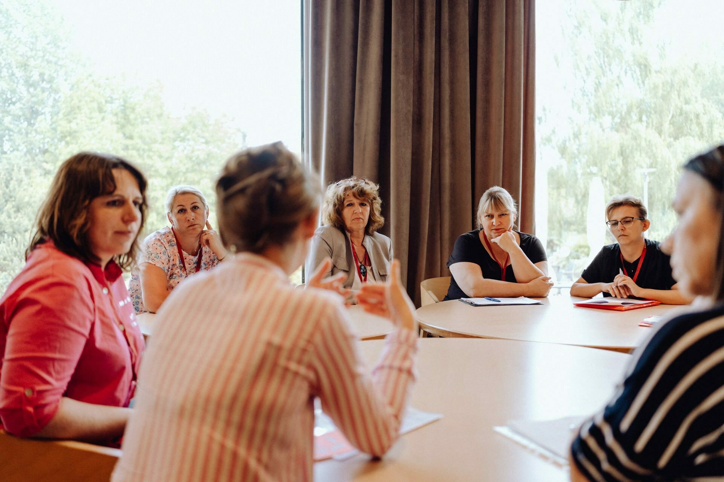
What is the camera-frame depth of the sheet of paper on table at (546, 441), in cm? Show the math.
Opposite edges: (494, 427), (583, 421)
Real size across the view ≈ 17.7 cm
Size in the image = √((583 - 494)² + (427 - 421)²) = 89 px
Focal length ≈ 550 px
Distance = focal length × real size / size in the image = 550 × 17.7 / 89 = 109.4 cm
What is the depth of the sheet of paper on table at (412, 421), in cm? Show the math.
Opposite edges: (314, 418), (442, 417)
Real size across the view ≈ 25.6 cm
Size in the image = √((442 - 314)² + (418 - 417)²) = 128 px
Distance = focal length × real size / size in the image = 550 × 25.6 / 128 = 110.0 cm
